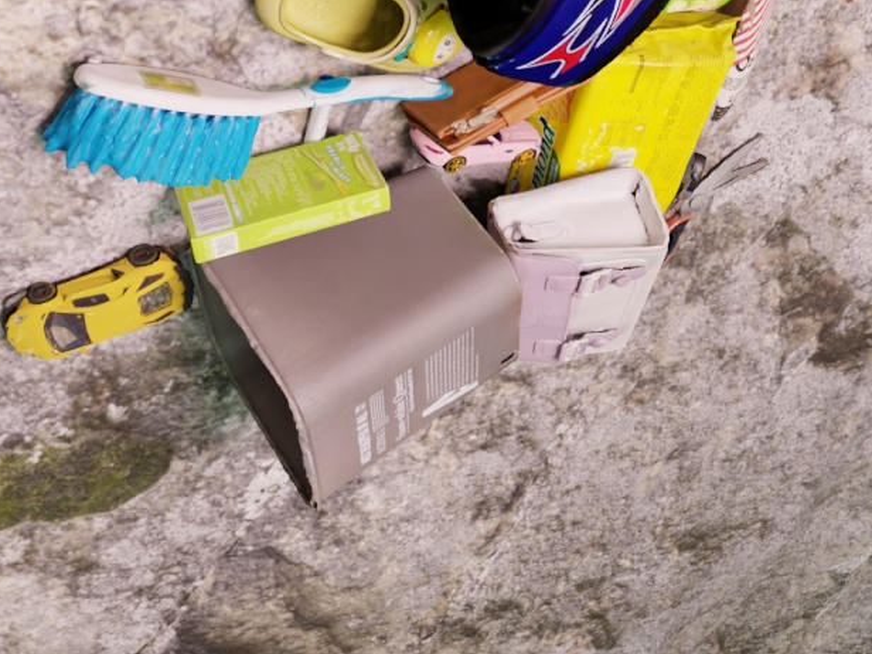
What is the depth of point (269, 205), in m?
1.003
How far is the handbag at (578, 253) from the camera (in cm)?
115.5
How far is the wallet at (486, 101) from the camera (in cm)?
105.2
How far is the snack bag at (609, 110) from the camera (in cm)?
115.6
